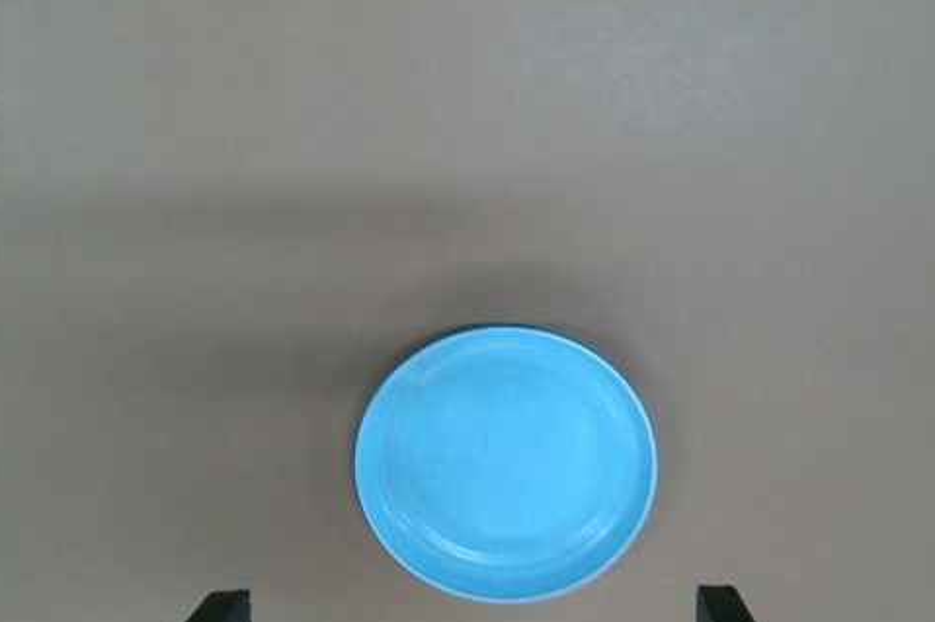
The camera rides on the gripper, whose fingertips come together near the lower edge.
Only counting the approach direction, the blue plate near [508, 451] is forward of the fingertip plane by 343 mm.
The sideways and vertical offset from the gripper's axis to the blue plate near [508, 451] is 4 mm to the right and 65 mm down.
